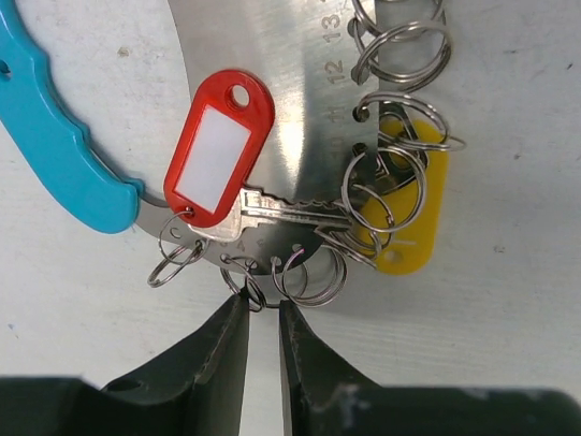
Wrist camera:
To grab the red tag at (x=226, y=132) from the side while staying clear of the yellow tag at (x=409, y=252), approach from its left or right side, camera's view?
left
If columns are counted from the image's left edge, is the yellow tag at (x=409, y=252)'s column number minus the red tag at (x=226, y=132)'s positive or negative?
positive
Sorting by position in the frame with the highest in the image listed first, which of the small silver key at (x=256, y=209) or the red tag at (x=226, y=132) comes first?
the red tag
Suppose the image is mirrored top-to-bottom; is the red tag at (x=226, y=132) then positioned higher in it than the small silver key at (x=256, y=209)?
no
